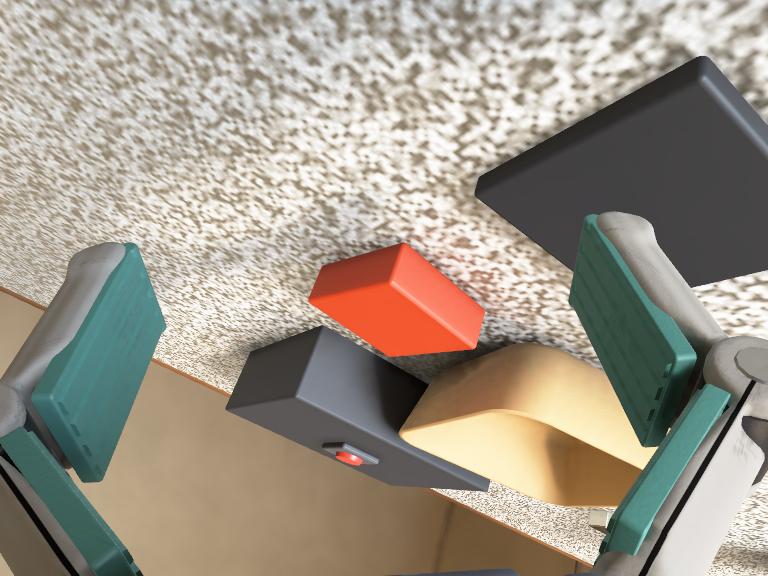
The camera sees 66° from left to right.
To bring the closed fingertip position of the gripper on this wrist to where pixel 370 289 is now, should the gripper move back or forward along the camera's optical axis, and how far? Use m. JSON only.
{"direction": "forward", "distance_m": 0.118}

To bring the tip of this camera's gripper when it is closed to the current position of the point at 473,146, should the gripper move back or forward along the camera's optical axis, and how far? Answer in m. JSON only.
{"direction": "forward", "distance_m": 0.056}

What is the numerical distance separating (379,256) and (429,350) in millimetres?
60

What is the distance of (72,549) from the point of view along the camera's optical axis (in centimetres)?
7.4

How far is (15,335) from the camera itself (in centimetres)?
266.4

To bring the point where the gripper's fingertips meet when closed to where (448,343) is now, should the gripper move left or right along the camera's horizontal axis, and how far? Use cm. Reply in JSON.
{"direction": "right", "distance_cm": 3.5}

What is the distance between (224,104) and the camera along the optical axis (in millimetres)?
212

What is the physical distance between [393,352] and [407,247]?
75mm

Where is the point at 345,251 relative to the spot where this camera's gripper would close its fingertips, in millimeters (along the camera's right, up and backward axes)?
(-14, 13, -141)

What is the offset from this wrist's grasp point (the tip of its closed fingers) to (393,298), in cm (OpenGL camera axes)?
(0.9, -0.9, -11.8)

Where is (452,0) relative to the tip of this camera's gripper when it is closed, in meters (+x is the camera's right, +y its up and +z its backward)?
(0.022, 0.068, -0.013)

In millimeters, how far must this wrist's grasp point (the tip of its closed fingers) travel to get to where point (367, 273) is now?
123

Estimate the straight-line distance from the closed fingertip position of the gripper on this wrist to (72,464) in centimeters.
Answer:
6.9

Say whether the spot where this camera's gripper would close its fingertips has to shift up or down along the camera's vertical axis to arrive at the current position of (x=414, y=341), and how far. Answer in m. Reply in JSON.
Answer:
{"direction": "down", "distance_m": 0.030}

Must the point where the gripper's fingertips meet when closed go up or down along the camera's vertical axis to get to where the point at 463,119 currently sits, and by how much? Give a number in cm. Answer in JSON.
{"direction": "up", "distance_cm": 4.8}

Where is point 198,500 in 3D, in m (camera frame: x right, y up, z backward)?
(-0.918, -1.052, -2.939)

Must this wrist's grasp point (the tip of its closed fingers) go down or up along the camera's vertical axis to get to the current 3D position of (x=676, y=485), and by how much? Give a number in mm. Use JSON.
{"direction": "down", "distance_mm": 30}

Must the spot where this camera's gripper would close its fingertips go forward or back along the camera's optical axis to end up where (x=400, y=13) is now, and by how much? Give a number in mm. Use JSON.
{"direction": "forward", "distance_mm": 21}

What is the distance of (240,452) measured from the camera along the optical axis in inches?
122.43

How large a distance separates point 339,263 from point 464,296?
61 mm
